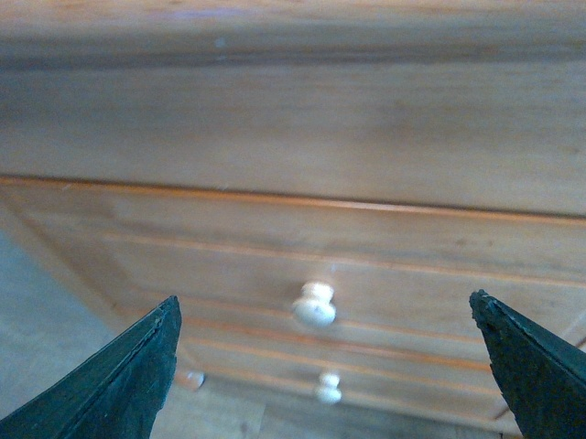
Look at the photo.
| the knob at (313, 305) forward offset from the gripper tips along the approach axis | 7.7 cm |
| side offset from the fingertips to the drawer at (385, 248) | Right by 3.4 cm |
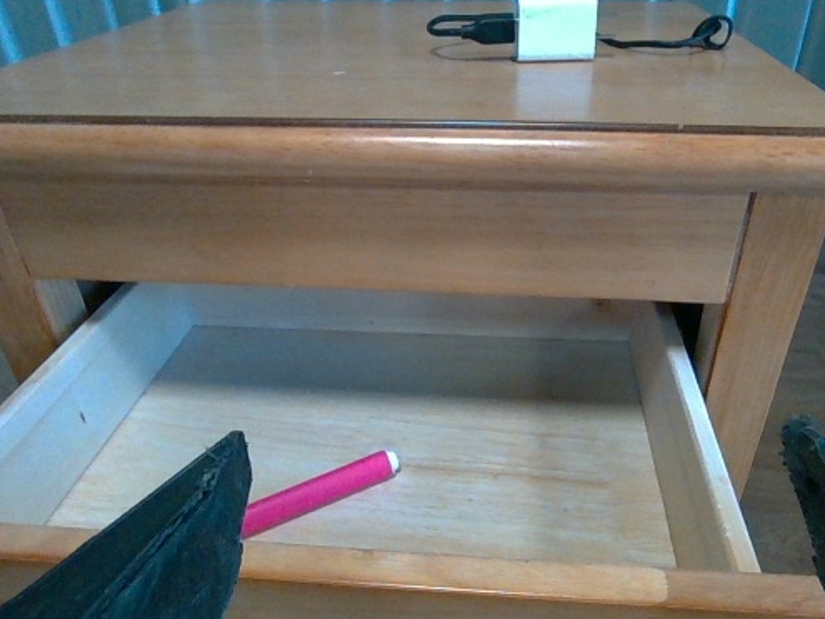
| the charger at (555, 24) forward offset from the gripper tips along the approach axis | 33.9 cm |
| side offset from the fingertips to the drawer at (692, 451) | Right by 10.5 cm |
